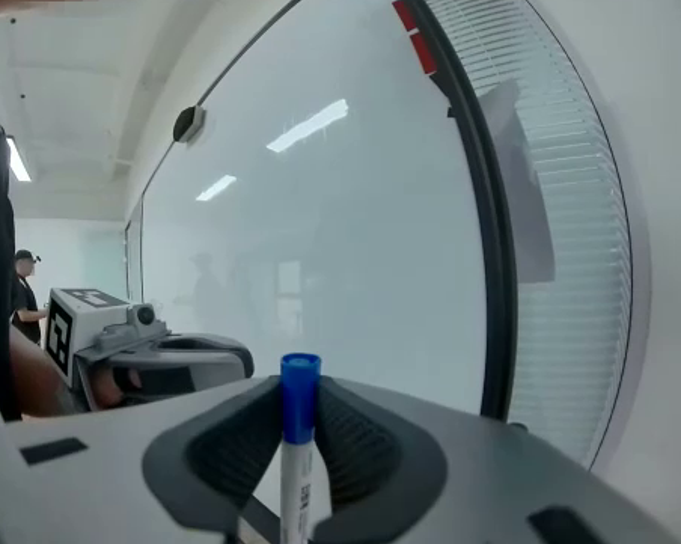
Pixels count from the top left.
Operator: Length of the straight line joining the spot at pixel (142, 91) and the spot at pixel (336, 363)? Give it in metres.
Robot: 3.330
Operator: Check whether the distance from the camera to the spot at pixel (338, 400) is below 0.2 meters. (Y/N)
Robot: Y
Operator: distance from camera to the spot at pixel (95, 253)? Give it in metres.
Robot: 2.617
Operator: How far is the spot at pixel (178, 371) located from the spot at pixel (95, 253)? Give it in metres.
Robot: 4.873
Operator: Figure out whether the spot at pixel (323, 229) or the spot at pixel (142, 91) is nearer the camera.
Robot: spot at pixel (323, 229)
